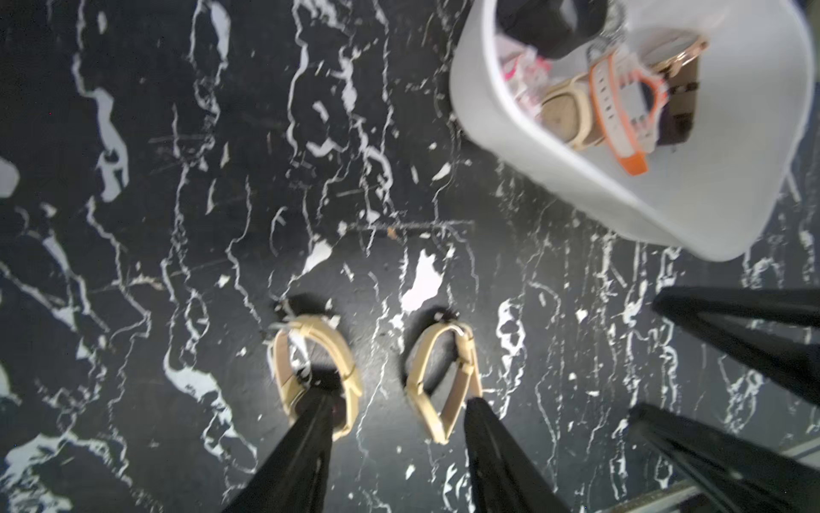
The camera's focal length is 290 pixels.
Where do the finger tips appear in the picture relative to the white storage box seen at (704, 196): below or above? In the picture, the finger tips are below the white storage box seen at (704, 196).
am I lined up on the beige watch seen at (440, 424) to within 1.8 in no
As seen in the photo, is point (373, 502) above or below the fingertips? Point (373, 502) appears below the fingertips in the photo.
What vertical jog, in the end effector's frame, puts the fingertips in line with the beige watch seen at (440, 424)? You'd move 8.0 cm down.
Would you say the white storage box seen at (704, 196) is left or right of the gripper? Right, I think.
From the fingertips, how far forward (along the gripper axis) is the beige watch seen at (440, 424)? That'd be 4.9 cm.
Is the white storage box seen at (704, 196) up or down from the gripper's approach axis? It's up.
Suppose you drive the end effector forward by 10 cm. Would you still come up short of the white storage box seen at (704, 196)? yes
